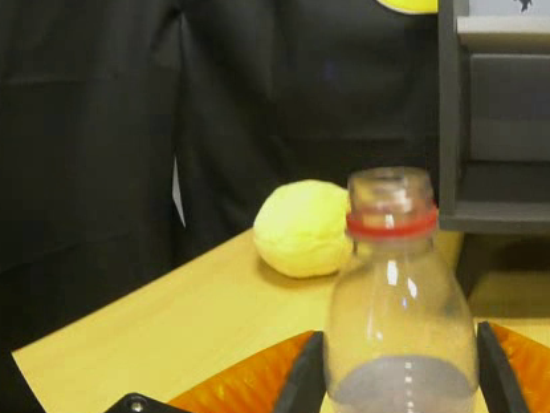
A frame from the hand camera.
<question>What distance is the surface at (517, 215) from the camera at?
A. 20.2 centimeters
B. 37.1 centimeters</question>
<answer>B</answer>
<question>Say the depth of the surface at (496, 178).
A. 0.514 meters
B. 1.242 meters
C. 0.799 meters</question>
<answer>A</answer>
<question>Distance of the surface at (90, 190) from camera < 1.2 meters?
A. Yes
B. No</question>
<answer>A</answer>
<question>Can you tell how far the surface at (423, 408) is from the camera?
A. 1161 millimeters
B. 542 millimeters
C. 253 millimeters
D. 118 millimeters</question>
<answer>D</answer>
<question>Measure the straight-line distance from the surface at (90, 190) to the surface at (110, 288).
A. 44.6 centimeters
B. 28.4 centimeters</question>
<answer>B</answer>
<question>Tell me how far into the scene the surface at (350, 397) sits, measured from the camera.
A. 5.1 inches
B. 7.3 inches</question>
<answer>A</answer>
